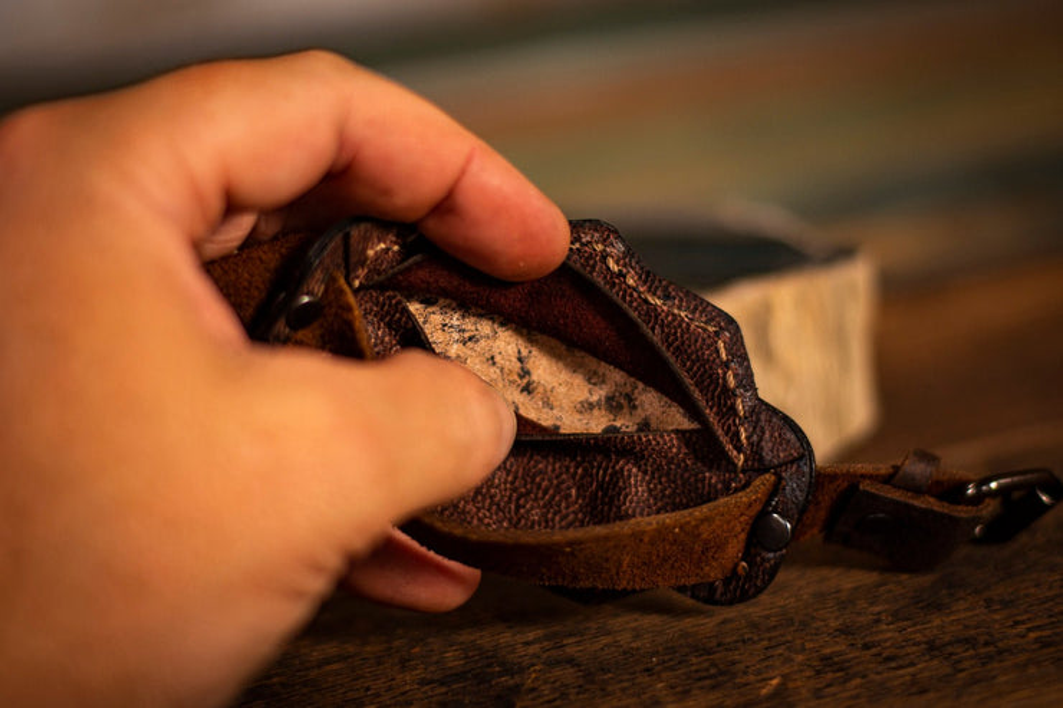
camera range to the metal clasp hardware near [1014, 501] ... 8.7 in.
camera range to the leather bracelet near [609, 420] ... 8.6 in.
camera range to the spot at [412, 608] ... 8.5 in.
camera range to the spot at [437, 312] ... 8.5 in.
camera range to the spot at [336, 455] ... 6.6 in.
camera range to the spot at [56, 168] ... 6.9 in.
